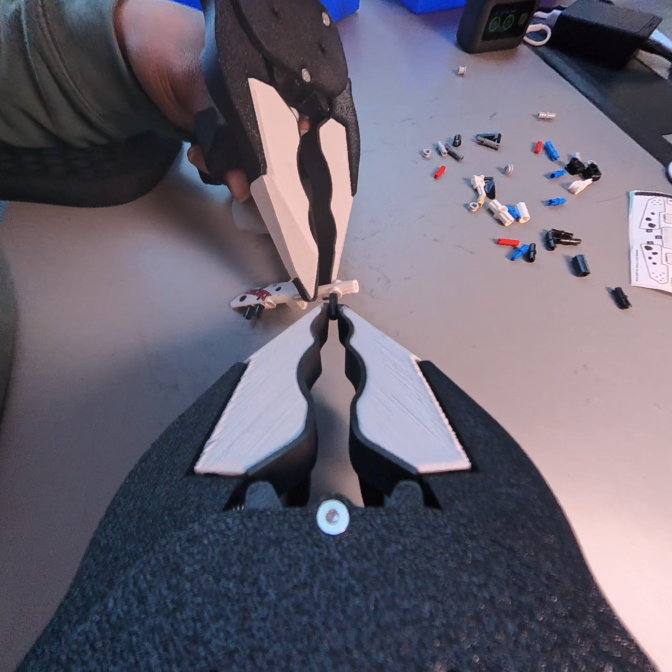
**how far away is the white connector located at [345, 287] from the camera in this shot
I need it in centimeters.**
16.0 centimeters

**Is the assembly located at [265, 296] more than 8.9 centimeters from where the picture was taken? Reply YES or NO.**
YES

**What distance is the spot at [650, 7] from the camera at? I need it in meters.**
2.146 meters

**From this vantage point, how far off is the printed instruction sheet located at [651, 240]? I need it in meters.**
0.219 meters

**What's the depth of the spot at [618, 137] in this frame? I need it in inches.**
11.1 inches

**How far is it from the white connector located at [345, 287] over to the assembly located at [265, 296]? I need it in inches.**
2.2 inches

